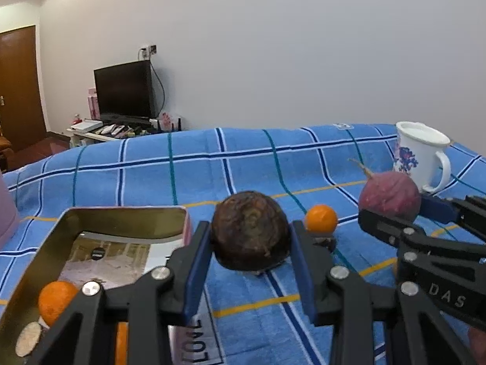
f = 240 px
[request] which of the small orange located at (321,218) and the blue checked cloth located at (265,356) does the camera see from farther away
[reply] small orange
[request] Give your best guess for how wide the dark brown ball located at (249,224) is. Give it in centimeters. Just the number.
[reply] 3.7
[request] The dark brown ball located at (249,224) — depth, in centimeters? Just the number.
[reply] 10.7
